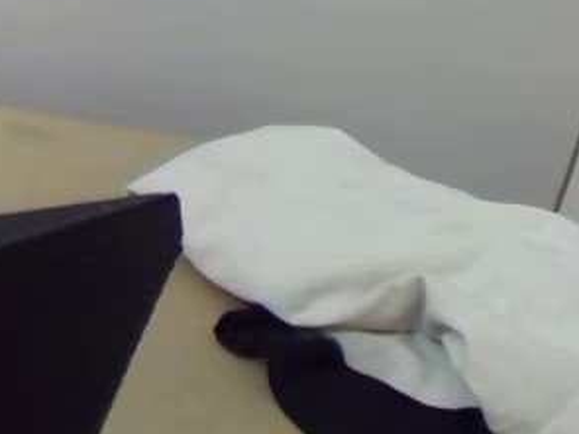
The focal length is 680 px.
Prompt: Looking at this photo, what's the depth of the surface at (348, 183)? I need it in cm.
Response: About 41.6 cm

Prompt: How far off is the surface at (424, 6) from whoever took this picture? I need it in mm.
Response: About 640 mm

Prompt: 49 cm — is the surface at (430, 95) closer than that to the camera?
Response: Nope

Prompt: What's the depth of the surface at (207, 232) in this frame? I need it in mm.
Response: About 372 mm

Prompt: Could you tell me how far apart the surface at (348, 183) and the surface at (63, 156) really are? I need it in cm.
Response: About 21.3 cm

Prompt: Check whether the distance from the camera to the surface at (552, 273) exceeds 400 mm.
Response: Nope

